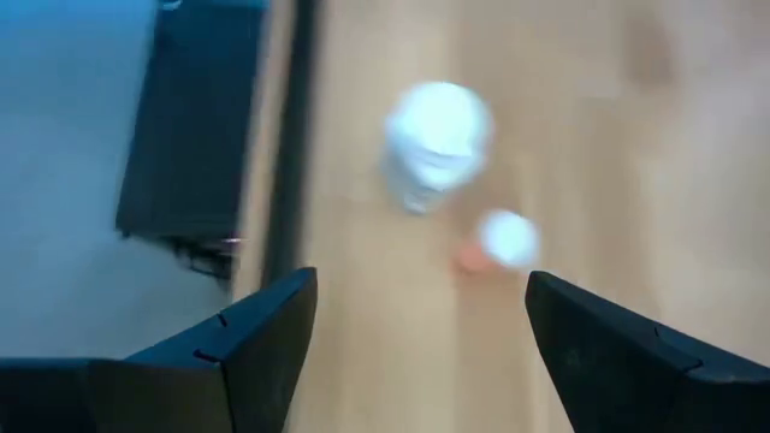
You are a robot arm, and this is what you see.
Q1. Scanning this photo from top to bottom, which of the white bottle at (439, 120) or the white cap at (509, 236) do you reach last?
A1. the white cap

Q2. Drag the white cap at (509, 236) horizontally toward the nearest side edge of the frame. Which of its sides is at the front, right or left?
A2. right

